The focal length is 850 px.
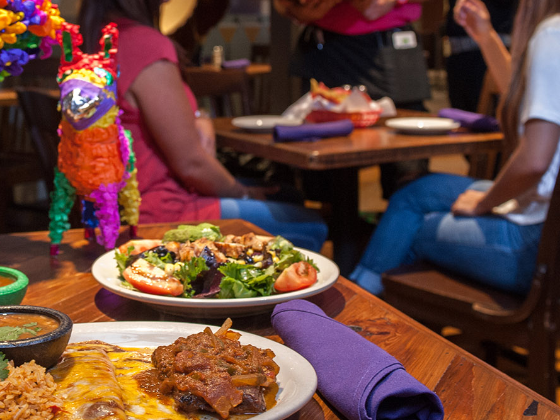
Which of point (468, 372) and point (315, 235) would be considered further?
point (315, 235)

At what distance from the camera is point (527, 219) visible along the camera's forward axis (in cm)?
227

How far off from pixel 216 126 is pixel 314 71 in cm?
82

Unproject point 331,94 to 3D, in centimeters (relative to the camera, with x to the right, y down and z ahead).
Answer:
(17, -39, 294)

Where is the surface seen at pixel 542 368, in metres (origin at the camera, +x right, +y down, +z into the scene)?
(0.60, 0.36, 2.01)

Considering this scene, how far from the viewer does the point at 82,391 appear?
2.43 ft

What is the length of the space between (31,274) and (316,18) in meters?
2.52

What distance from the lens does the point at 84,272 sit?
125 cm

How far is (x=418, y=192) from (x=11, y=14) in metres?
1.69

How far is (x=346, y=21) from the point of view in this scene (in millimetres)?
3570

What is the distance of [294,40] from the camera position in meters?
5.85

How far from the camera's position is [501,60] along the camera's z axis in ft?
9.83

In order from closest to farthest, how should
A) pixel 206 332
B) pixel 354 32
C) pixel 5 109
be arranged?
1. pixel 206 332
2. pixel 354 32
3. pixel 5 109

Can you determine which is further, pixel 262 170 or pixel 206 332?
pixel 262 170

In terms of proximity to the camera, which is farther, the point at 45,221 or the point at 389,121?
the point at 45,221

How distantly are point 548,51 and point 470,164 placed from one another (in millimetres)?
1537

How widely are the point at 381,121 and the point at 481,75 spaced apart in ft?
5.56

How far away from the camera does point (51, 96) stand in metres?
2.21

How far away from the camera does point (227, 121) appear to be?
3.21 meters

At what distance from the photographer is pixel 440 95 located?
7.74m

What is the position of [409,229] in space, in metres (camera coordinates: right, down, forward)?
(0.38, 0.06, 2.58)

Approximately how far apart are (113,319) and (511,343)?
1279 mm

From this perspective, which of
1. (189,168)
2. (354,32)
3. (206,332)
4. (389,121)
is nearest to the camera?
(206,332)
